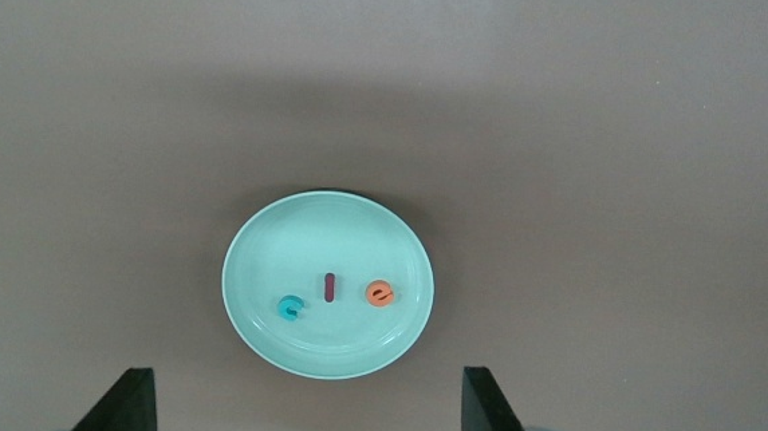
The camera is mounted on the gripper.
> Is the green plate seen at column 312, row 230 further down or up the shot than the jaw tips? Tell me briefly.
In the shot, the green plate seen at column 312, row 230 appears further up.
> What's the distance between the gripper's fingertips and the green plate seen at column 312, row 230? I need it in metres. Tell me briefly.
Close to 0.324m.
